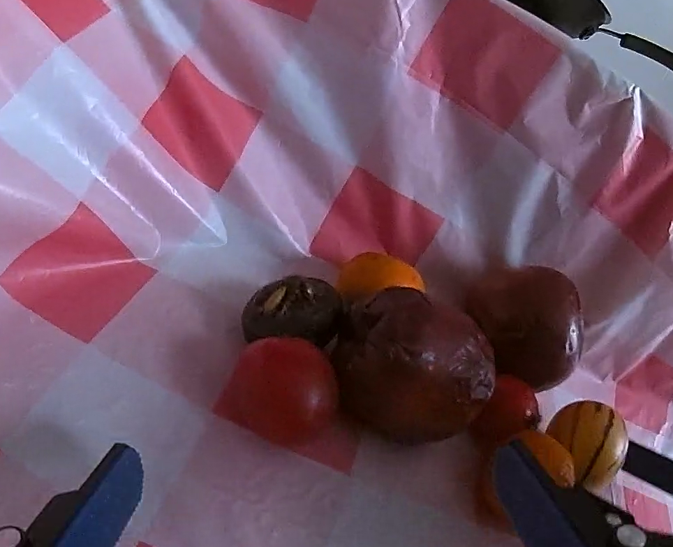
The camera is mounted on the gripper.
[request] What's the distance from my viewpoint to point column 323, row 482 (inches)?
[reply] Approx. 5.5 inches.
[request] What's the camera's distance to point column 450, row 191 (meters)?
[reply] Approx. 0.214 meters.
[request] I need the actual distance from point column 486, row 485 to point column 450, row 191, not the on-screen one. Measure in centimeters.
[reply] Approx. 14.2 centimeters.
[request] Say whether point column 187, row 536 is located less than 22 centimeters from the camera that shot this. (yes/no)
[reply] Yes.
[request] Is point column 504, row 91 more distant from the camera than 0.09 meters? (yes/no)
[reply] Yes.
